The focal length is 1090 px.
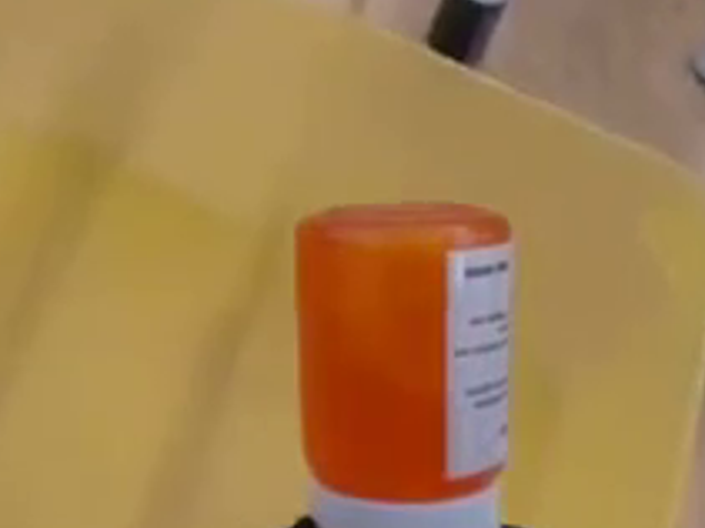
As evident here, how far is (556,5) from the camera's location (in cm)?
37.8

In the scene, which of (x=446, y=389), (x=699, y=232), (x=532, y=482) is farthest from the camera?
(x=532, y=482)

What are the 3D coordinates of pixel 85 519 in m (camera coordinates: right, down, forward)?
(-0.057, 0.055, 0.223)

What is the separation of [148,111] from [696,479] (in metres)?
0.174

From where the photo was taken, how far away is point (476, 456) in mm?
95

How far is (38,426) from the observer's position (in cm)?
23.3

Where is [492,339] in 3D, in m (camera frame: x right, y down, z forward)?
(0.012, 0.007, 0.095)

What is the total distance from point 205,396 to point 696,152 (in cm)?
18.7

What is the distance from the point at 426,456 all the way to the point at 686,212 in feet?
0.532

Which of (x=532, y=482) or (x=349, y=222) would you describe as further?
(x=532, y=482)

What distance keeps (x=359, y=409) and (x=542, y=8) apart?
0.995 ft

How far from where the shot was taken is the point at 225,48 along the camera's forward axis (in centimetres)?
26.9

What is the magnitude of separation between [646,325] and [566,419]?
5.3cm

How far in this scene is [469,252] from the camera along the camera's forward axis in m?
0.093

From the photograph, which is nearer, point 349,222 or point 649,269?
point 349,222

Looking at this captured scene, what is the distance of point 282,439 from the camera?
0.248m

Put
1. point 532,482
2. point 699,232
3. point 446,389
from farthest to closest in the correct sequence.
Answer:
point 532,482, point 699,232, point 446,389

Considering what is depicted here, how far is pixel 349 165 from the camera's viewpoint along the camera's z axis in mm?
299

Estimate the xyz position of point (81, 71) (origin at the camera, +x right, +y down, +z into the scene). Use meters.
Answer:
(-0.071, -0.050, 0.286)

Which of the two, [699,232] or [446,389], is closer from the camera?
[446,389]

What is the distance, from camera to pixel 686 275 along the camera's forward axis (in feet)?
0.755

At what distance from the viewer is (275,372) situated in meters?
0.259

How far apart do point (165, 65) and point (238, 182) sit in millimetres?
36
